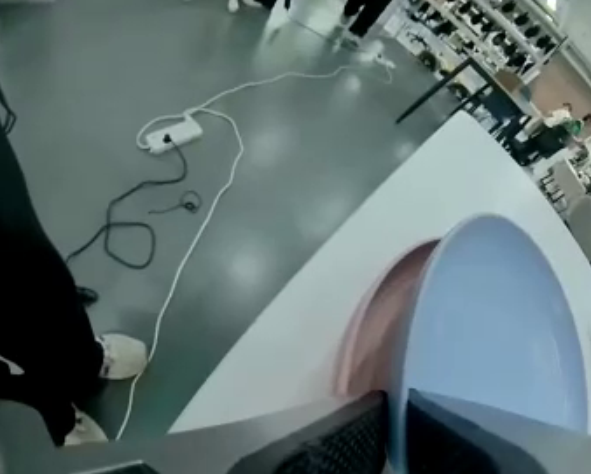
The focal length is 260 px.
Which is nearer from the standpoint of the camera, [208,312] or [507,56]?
[208,312]

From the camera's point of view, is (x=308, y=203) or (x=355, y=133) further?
(x=355, y=133)

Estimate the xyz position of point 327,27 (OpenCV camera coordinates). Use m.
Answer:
(0.175, -2.217, 2.487)

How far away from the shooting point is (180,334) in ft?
2.716

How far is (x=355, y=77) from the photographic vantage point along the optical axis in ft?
6.862

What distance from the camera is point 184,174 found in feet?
3.675

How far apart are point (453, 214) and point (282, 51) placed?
2138 mm

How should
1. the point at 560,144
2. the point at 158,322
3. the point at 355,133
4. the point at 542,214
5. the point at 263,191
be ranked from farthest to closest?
the point at 560,144
the point at 355,133
the point at 263,191
the point at 158,322
the point at 542,214

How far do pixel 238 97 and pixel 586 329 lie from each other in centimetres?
175.6

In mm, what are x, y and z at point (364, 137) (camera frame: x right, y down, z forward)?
(422, -668, 1677)

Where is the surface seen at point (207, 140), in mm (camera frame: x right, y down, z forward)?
(-413, -430, 1242)

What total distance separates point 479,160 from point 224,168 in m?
1.022

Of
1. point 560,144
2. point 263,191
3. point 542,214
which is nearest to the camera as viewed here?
point 542,214

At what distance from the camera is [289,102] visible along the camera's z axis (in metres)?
1.593

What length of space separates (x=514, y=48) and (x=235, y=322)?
14.806ft

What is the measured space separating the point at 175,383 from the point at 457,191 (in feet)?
2.899

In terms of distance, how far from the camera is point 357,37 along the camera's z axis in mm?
2640

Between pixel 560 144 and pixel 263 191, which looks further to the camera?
pixel 560 144

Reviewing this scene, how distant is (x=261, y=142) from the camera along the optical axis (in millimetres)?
1345

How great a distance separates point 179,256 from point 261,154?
616 mm

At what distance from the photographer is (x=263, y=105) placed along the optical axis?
1.497 meters

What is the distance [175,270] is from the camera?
929mm

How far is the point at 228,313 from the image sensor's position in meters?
0.900
